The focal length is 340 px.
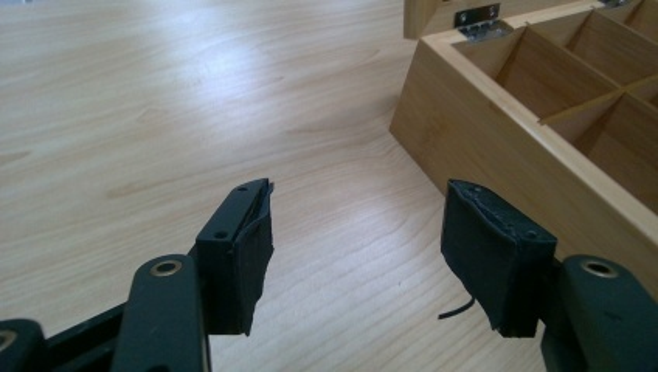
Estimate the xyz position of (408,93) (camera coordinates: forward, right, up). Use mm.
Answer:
(214, 51, 59)

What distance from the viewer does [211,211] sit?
0.640ft

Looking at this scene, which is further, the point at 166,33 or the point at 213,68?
the point at 166,33

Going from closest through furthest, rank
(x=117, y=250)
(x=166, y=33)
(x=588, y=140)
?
1. (x=117, y=250)
2. (x=588, y=140)
3. (x=166, y=33)

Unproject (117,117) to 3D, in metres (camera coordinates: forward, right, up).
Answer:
(0.231, -0.146, 0.048)

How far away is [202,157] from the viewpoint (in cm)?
21.7

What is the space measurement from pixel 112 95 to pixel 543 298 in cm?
28.0

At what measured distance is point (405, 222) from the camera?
0.204m

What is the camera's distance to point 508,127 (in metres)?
0.159

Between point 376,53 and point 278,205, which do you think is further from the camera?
point 376,53

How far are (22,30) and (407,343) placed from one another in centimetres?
37.5

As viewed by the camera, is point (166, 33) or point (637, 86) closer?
point (637, 86)

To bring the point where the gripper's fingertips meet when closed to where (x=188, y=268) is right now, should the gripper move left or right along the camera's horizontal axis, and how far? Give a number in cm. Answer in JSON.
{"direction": "left", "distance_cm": 3.8}

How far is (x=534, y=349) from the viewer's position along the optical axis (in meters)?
0.168

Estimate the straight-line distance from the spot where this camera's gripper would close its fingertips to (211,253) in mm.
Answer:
56

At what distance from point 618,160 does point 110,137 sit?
312mm

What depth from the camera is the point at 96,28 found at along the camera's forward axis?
0.289 m

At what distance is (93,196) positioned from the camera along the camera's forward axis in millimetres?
193

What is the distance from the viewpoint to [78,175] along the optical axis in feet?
0.655

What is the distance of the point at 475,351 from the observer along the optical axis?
16.5cm

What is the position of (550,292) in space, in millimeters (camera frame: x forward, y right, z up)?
(68, 45, -22)

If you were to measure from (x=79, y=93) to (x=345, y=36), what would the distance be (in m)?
0.223

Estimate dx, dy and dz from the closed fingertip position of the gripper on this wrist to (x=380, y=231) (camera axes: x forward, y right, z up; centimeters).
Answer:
(8.5, 2.1, -1.9)

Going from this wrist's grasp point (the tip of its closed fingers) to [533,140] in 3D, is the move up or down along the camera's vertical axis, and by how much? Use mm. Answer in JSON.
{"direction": "up", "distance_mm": 28}

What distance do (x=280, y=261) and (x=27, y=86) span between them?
0.750 feet

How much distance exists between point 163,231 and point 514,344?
0.194 meters

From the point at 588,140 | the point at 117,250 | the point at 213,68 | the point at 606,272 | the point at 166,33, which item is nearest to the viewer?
the point at 606,272
